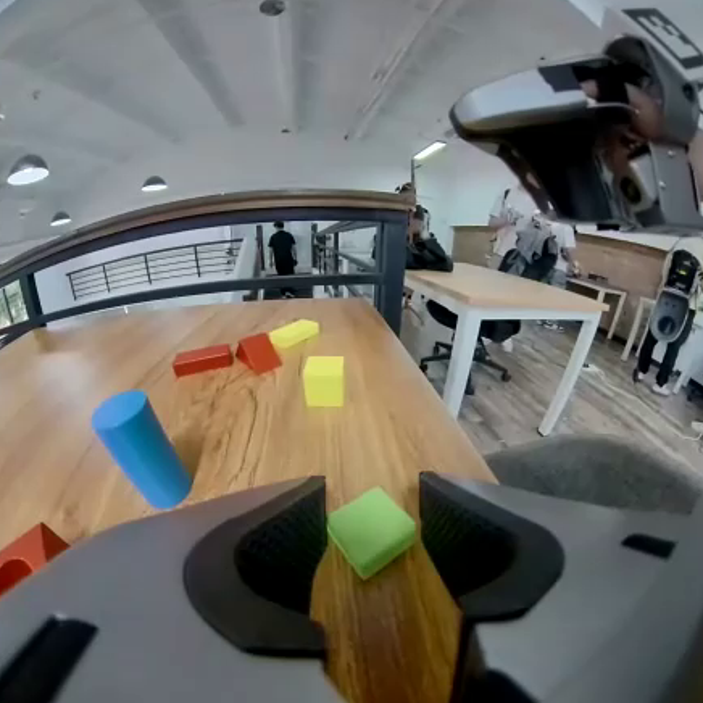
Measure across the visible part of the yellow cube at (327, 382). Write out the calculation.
Physical size ≈ 3.2 cm
Edge pixels: (302, 382), (344, 382)
Size in pixels = 344 - 302 = 42 px
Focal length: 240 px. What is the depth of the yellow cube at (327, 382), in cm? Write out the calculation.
Distance from the camera = focal length · physical size / size in pixels = 240 · 3.2 / 42 = 18.3 cm
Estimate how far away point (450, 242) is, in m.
5.681
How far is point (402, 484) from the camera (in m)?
0.131
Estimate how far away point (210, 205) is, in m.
0.467
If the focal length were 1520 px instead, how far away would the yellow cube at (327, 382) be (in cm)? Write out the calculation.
Distance from the camera = focal length · physical size / size in pixels = 1520 · 3.2 / 42 = 115.8 cm
